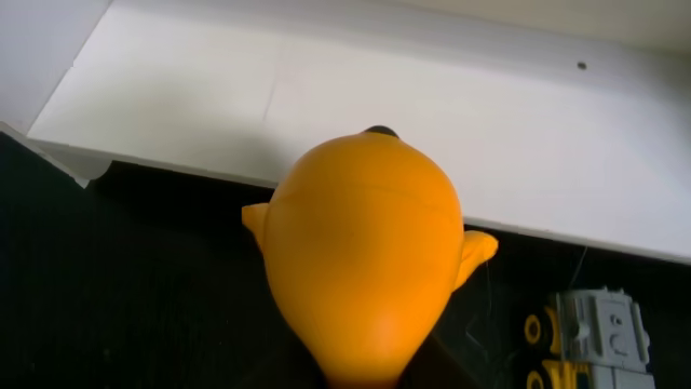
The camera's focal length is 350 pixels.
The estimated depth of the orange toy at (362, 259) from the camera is 0.065 m.
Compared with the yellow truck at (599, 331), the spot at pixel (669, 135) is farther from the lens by 0.039 m.
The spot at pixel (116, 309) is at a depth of 0.291 m.
